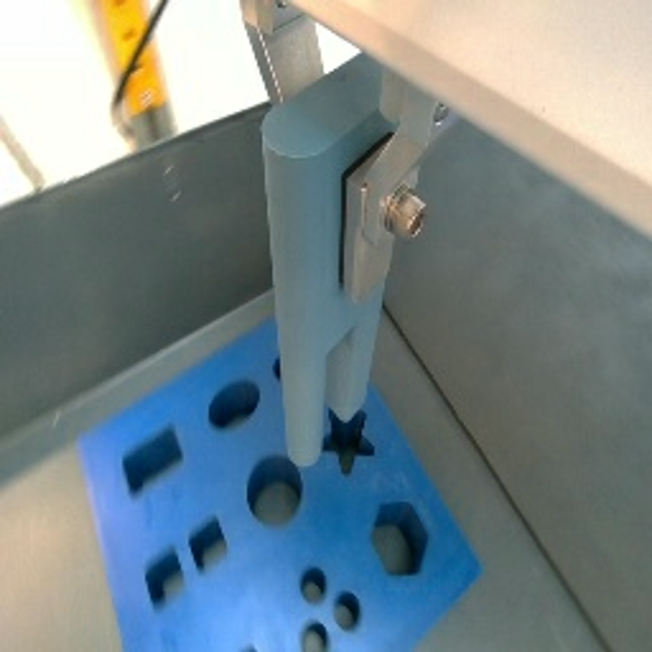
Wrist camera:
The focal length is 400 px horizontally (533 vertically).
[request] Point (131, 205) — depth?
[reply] 13.5in
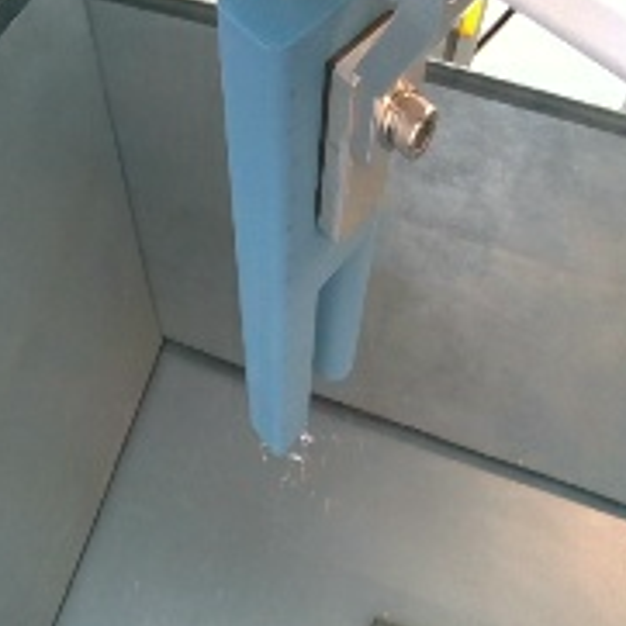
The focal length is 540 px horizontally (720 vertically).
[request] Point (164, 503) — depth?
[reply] 16.1in
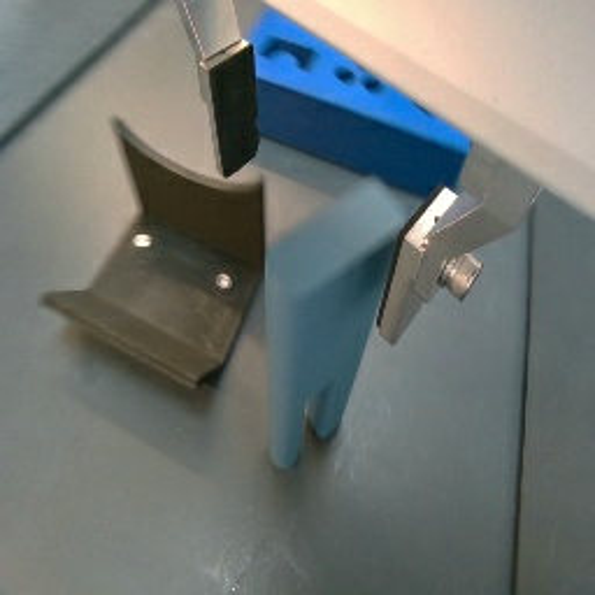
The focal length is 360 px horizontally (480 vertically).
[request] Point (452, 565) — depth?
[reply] 8.5in
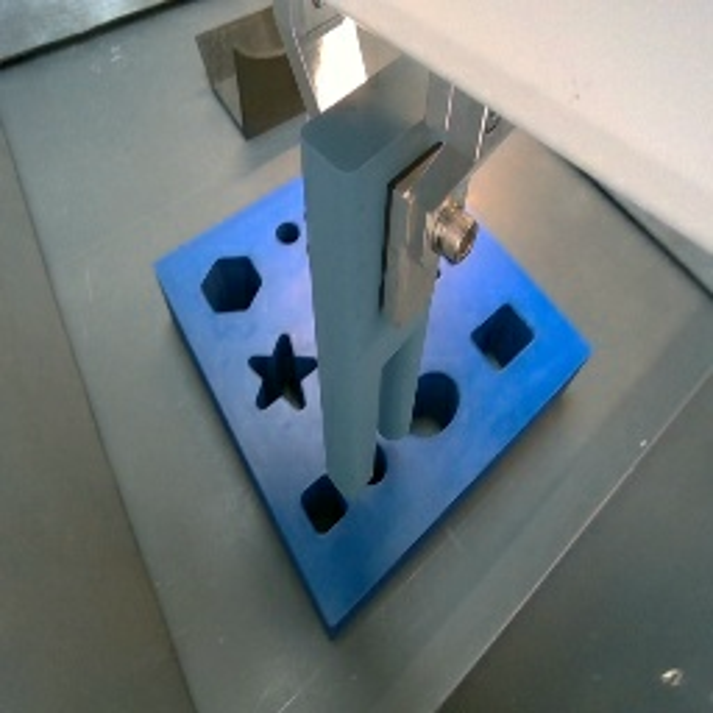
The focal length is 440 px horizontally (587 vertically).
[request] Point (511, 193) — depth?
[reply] 17.5in
